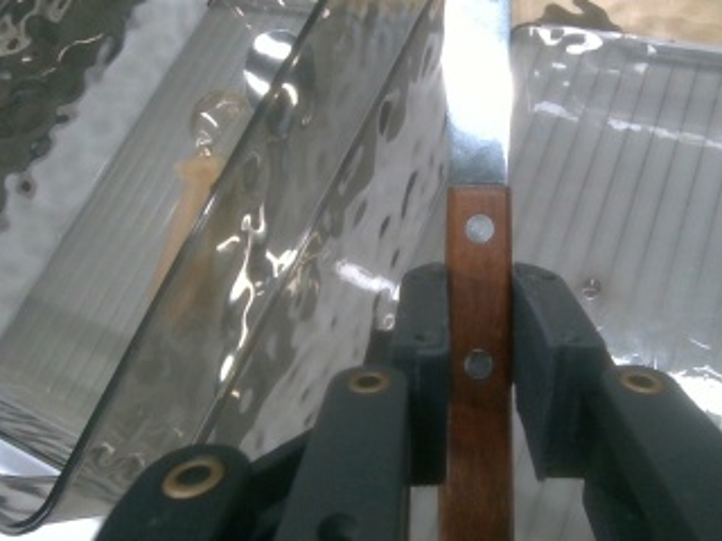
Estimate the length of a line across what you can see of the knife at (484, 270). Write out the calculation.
Real span ≈ 1.0 cm
Opposite edges: (450, 270), (508, 270)
Span in the image = 508 - 450 = 58 px
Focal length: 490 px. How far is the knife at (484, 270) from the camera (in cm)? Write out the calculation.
Distance from the camera = focal length * real span / span in the image = 490 * 1.0 / 58 = 8.4 cm
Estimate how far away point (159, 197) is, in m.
0.254
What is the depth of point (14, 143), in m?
0.225
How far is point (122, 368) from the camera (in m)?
0.134
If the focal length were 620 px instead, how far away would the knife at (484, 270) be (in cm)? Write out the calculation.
Distance from the camera = focal length * real span / span in the image = 620 * 1.0 / 58 = 10.7 cm
